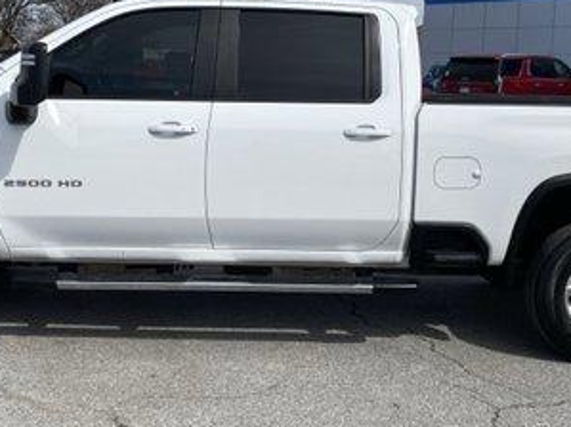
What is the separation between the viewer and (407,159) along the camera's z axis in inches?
205

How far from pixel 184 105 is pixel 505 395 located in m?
2.28

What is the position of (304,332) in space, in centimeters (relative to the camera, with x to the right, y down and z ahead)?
(12, 73, 580)

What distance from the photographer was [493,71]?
21945 mm

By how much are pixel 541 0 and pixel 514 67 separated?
1192 cm

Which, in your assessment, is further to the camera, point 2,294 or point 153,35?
point 2,294

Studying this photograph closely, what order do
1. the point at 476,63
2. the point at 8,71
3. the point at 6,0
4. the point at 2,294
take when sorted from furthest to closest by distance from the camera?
the point at 6,0, the point at 476,63, the point at 2,294, the point at 8,71

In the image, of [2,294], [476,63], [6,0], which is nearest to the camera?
[2,294]

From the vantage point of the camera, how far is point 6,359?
5170 mm

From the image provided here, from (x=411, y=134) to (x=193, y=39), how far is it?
1.33 meters

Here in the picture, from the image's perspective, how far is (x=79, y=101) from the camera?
517 centimetres

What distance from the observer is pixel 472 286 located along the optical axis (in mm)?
7233

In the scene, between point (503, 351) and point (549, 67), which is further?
point (549, 67)

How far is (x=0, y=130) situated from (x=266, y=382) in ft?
6.49

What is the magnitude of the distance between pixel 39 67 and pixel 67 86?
306 millimetres

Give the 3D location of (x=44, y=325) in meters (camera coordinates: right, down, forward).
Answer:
(-1.47, 0.68, 5.80)

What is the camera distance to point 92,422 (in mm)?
4354

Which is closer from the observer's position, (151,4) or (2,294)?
(151,4)

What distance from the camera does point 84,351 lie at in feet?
17.5

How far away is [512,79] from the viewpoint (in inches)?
872

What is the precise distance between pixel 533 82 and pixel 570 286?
57.8ft

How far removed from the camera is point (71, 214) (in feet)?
17.2

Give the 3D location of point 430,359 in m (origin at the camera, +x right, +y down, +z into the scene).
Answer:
(0.82, 0.83, 5.41)
